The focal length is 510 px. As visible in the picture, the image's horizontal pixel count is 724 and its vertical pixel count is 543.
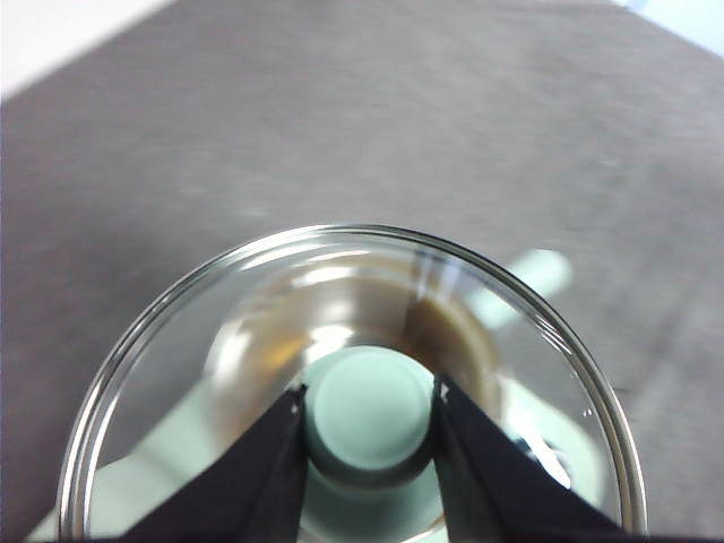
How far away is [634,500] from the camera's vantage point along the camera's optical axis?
0.471 ft

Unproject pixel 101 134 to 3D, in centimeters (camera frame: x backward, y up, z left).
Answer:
(-50.3, 13.4, 26.2)

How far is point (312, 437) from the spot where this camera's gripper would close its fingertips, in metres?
0.02

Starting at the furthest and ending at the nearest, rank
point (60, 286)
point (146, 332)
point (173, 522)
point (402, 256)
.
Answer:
point (60, 286) → point (402, 256) → point (146, 332) → point (173, 522)

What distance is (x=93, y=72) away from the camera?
540mm

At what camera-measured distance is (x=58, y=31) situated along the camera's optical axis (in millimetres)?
522

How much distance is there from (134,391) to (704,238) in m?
0.56

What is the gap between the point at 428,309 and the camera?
17.6cm

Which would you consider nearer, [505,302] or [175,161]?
[505,302]

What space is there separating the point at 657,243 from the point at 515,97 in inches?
8.81

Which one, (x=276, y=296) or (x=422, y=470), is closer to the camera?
(x=422, y=470)

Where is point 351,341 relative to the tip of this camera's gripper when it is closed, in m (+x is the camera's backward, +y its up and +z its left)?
(-0.053, 0.006, 0.008)

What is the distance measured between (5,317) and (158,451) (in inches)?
13.58

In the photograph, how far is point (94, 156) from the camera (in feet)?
1.61

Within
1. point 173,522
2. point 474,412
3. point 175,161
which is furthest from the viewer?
point 175,161

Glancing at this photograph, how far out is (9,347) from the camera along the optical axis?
395mm

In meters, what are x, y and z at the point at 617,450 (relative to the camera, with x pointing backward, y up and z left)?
(-0.150, -0.052, -0.071)

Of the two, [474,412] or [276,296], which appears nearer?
[474,412]

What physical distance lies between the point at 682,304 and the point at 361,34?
45.7 centimetres

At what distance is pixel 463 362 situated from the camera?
169 millimetres

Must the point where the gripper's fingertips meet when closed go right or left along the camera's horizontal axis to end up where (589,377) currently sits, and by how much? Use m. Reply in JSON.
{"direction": "right", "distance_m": 0.067}

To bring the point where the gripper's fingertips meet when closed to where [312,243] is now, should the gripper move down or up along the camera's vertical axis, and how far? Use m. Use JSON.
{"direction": "up", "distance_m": 0.039}

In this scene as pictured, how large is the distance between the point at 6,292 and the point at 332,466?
42.4cm

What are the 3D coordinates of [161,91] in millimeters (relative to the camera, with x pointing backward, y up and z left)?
(-538, 189, 218)

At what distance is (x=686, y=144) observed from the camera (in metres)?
0.59

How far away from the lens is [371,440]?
10.5cm

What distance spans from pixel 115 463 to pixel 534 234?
17.22 inches
